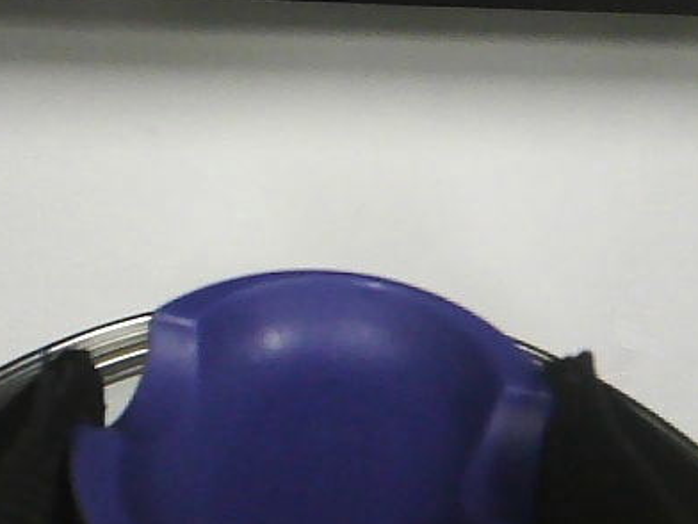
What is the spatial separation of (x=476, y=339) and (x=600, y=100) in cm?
33.5

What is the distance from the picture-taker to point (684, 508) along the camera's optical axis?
82 mm

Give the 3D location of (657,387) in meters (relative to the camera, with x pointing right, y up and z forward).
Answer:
(0.176, -0.071, 0.522)

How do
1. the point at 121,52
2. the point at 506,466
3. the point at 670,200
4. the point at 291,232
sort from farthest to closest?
the point at 670,200 → the point at 291,232 → the point at 121,52 → the point at 506,466

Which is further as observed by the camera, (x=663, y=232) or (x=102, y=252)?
(x=663, y=232)

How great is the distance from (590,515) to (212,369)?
5.4 cm

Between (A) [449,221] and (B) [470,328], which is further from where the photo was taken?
(A) [449,221]

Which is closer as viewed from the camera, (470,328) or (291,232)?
(470,328)

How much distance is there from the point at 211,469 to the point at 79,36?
29.0 cm

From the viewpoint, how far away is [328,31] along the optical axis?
15.21 inches

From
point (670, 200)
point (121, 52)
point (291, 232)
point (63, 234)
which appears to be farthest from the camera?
point (670, 200)

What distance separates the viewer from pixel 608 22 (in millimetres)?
416

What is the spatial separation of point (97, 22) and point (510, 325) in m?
0.264

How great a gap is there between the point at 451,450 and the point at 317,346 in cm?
2.5

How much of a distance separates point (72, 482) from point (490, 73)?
13.69 inches

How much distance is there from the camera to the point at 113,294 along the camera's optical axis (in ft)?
1.388

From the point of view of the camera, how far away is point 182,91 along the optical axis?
1.258 ft

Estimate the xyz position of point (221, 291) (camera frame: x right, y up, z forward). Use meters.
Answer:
(-0.019, -0.004, 0.131)

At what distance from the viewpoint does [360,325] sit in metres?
0.134

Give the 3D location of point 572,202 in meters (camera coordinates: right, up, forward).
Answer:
(0.115, 0.031, 0.454)

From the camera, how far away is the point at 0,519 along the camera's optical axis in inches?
3.15

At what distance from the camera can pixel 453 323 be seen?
131 mm

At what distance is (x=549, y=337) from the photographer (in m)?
0.490
